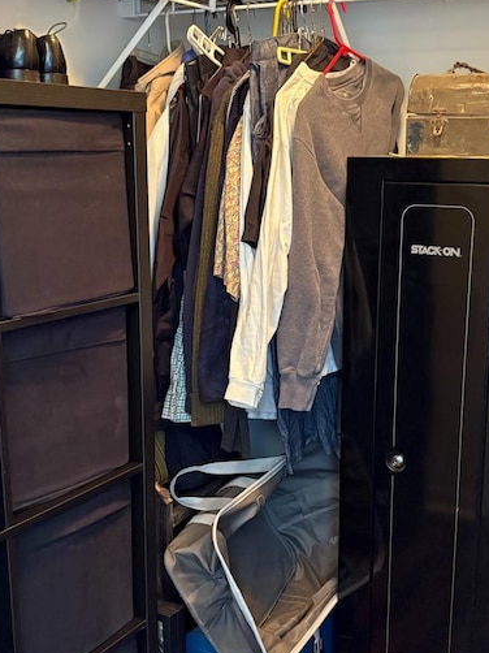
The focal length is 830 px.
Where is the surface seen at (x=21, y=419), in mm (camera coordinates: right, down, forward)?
(-389, 163, 1474)

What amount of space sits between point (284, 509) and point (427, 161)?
1.05 metres

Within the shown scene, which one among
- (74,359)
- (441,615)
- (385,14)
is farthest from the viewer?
(385,14)

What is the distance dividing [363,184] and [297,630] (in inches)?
42.1

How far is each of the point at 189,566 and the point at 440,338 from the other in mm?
772

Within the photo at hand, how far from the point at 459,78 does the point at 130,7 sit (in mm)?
961

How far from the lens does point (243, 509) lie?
2002 millimetres

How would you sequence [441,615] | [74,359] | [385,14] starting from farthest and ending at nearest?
[385,14], [441,615], [74,359]

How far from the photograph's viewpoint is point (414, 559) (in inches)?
76.4

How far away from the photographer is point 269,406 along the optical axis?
2.00 meters

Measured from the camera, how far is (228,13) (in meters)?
2.18

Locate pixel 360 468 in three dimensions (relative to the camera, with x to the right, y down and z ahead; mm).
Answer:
(283, 345, 1988)

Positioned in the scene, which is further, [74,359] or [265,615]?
[265,615]

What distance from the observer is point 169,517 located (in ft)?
6.58

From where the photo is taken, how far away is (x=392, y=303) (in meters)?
1.86

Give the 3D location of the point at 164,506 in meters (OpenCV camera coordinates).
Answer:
(-0.19, 0.43, 2.00)

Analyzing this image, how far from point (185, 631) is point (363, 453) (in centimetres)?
60

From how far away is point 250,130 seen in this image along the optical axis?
6.34 ft

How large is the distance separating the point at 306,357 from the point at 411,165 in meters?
0.49

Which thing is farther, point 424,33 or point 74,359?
point 424,33

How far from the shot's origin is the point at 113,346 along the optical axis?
1669mm

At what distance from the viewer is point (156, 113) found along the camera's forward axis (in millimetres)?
2054

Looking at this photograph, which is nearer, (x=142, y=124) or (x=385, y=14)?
(x=142, y=124)
